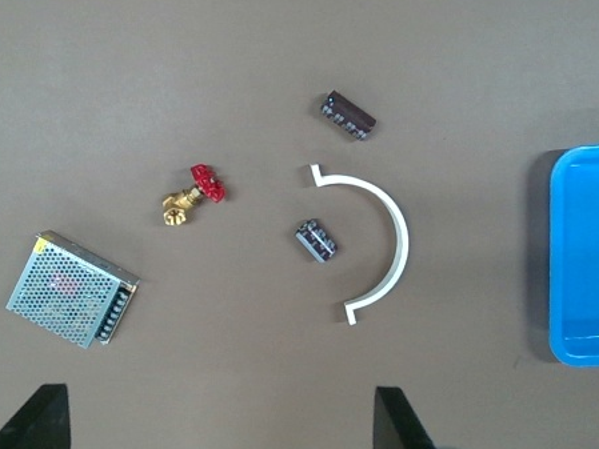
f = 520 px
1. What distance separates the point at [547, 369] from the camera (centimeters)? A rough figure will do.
Looks like 68 cm.
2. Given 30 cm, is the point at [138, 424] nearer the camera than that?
No
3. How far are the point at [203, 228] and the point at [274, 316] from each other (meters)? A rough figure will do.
Roughly 0.14 m.
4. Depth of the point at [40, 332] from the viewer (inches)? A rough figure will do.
25 in.
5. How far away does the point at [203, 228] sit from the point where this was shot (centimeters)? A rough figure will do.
It's about 63 cm away.
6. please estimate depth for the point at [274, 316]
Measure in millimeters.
Roughly 649 mm.
